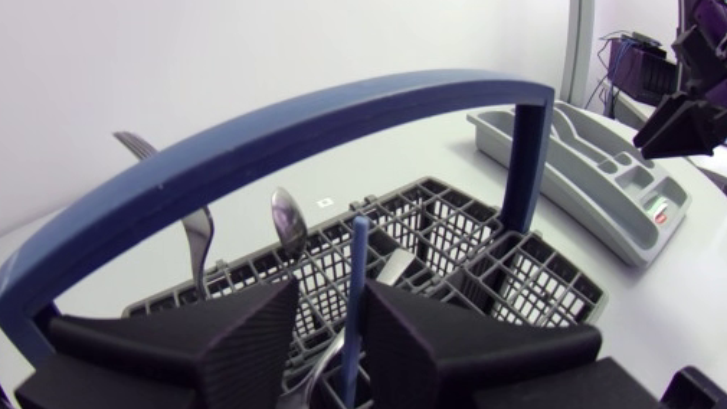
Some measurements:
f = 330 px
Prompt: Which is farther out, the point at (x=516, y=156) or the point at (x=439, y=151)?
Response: the point at (x=439, y=151)

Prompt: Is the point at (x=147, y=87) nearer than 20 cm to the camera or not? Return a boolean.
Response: false

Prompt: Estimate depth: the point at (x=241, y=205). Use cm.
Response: 41.4 cm

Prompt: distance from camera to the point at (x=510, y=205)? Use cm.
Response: 17.4 cm

